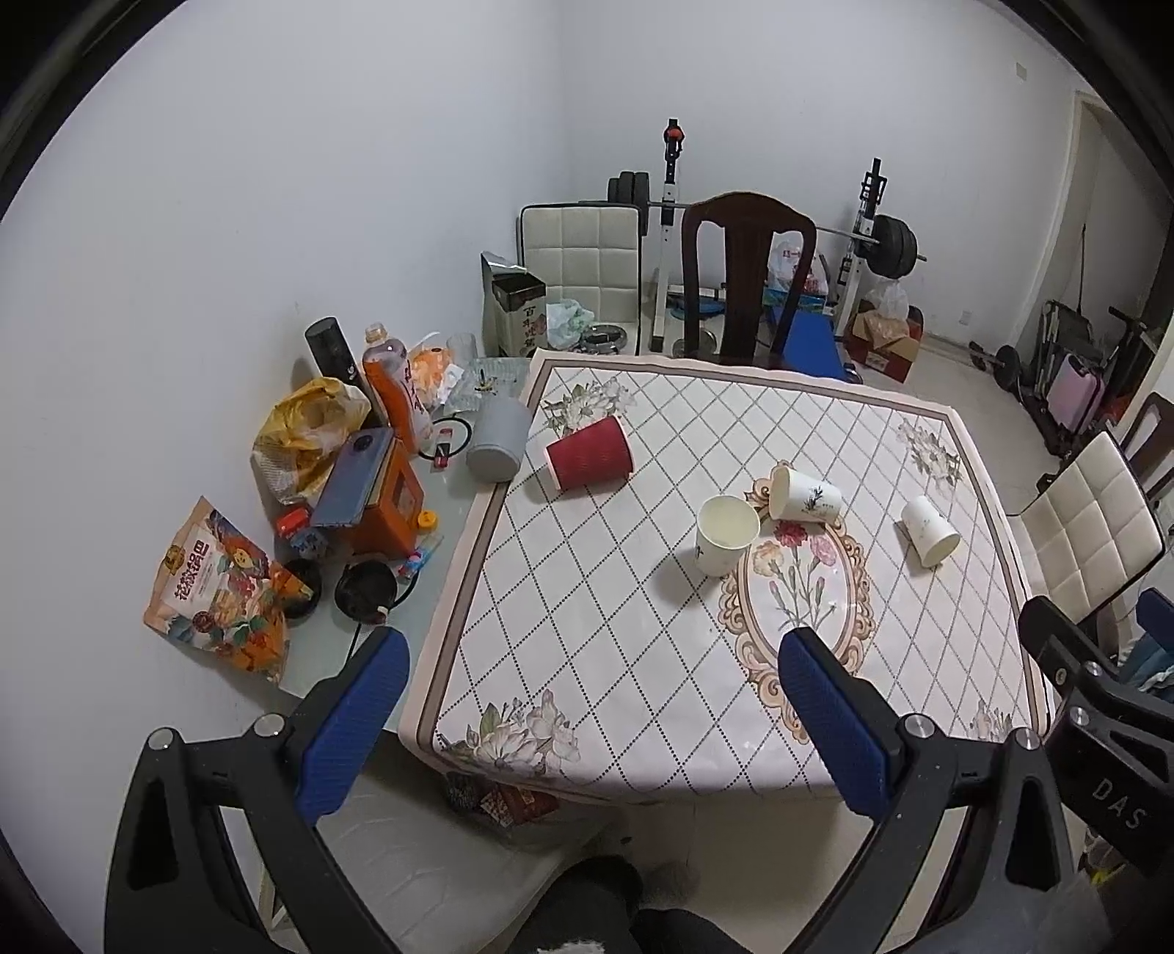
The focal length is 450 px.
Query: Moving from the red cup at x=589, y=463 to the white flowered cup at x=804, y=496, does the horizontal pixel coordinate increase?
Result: Yes.
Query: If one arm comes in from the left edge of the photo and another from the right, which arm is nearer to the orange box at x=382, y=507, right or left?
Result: Left.
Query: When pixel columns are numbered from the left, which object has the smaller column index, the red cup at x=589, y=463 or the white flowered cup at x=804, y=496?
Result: The red cup.
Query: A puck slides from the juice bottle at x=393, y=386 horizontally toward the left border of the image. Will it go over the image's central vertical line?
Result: No.
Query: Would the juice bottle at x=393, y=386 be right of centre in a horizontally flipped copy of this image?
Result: Yes.
